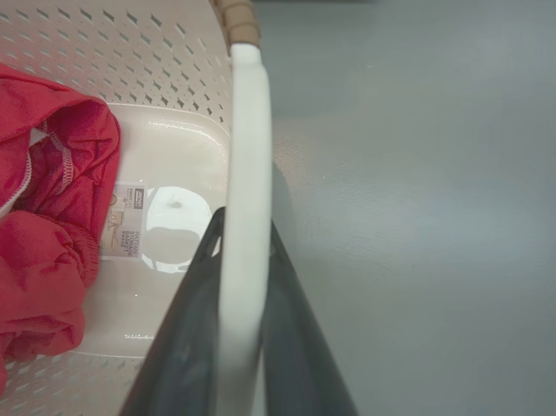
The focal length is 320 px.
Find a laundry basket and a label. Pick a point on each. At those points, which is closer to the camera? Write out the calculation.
Laundry basket: pixel (124, 23), depth ≈ 16.2 cm
Label: pixel (121, 236), depth ≈ 21.3 cm
Comparison: 16.2 < 21.3
Closer: laundry basket
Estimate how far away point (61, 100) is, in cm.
18.6
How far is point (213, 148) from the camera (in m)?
0.219
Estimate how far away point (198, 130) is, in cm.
22.0
